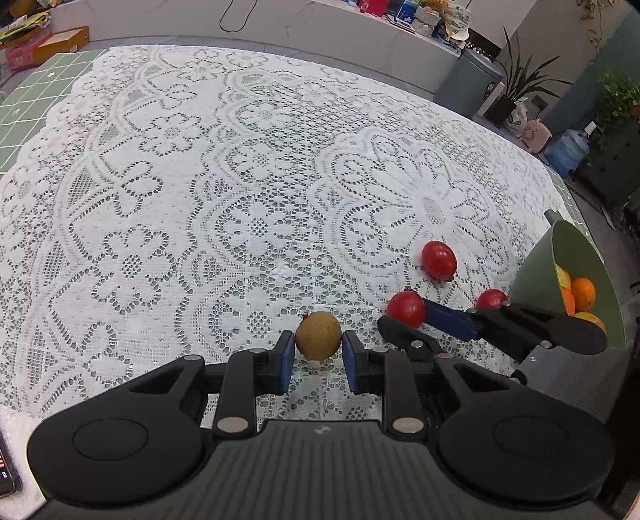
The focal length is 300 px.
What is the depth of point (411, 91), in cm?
139.7
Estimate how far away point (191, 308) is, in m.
0.177
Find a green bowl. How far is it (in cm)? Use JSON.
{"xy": [576, 260], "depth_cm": 27.0}
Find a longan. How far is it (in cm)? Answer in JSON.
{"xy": [319, 335], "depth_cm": 14.6}
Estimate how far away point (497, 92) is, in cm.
139.5
